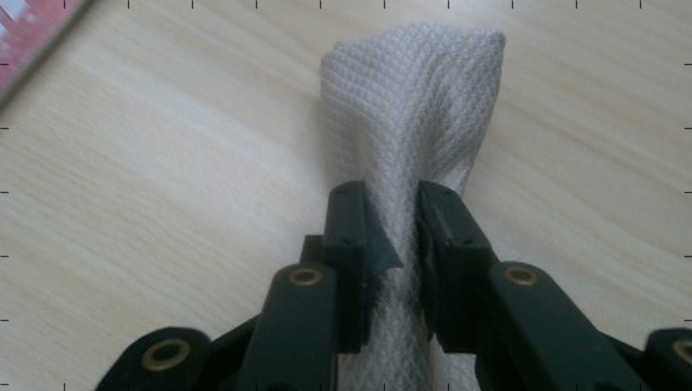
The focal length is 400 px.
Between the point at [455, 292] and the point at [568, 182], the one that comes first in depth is the point at [455, 292].
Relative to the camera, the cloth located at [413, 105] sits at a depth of 9.3 cm.
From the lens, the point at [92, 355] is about 10.8 cm away.
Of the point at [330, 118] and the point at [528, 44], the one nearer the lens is the point at [330, 118].
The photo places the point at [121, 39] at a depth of 14.2 cm.
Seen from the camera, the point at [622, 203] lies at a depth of 14.2 cm.
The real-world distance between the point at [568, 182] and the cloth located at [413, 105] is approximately 8.4 cm.
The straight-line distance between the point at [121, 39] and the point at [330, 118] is 9.2 cm.
